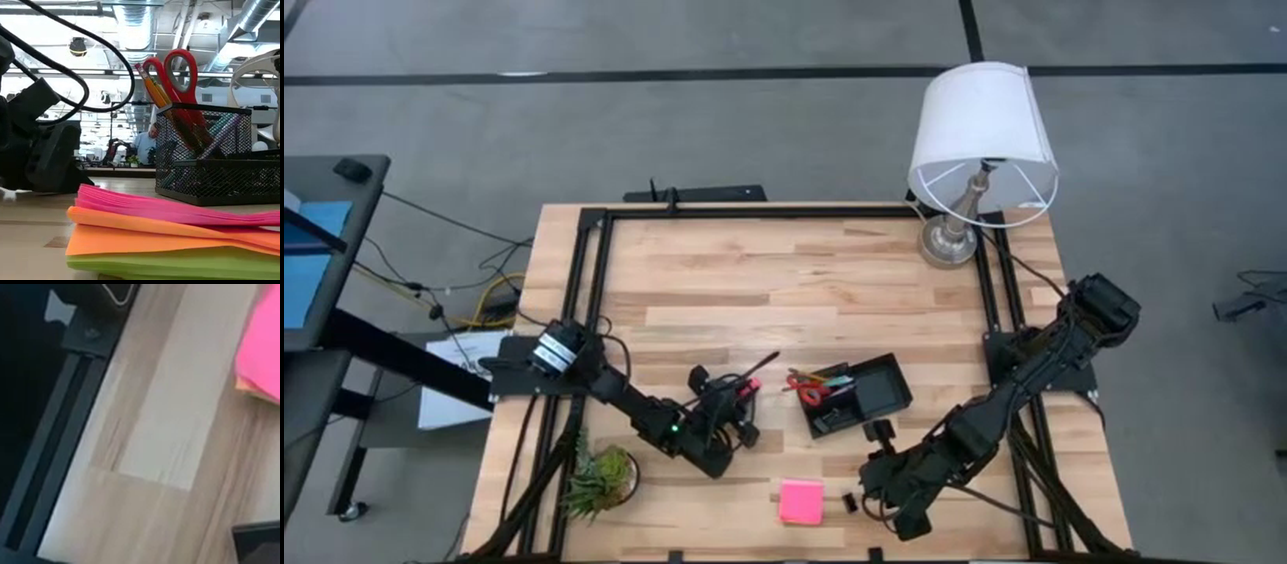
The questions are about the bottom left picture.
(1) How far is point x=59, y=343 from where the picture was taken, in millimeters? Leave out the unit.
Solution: 264
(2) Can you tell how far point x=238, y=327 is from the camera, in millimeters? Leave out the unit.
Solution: 233
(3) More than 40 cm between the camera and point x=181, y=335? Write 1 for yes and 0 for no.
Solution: 0
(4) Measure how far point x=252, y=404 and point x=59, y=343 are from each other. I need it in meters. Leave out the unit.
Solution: 0.100
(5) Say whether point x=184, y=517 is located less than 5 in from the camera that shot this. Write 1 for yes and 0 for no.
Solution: 0
